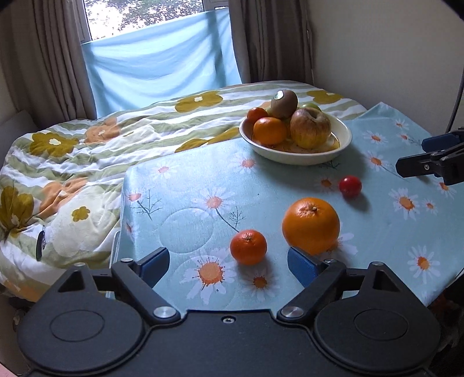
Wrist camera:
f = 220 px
I'd like to know the width of the small mandarin. Roughly is fine. Say it as you would aloud.
four centimetres
depth from camera for the kiwi
Roughly is fine. Say it as you would aloud.
thirty-two centimetres
Which is the closer of the two, the flowered quilt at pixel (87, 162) or the apple?
the apple
When you look at this photo, can you tell me which of the two, the small mandarin or the table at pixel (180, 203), is positioned farther away from the camera that took it?
the table
need distance the table to the red tomato at pixel (350, 186)
Roughly is fine. Say it as you would aloud.
twenty-three centimetres
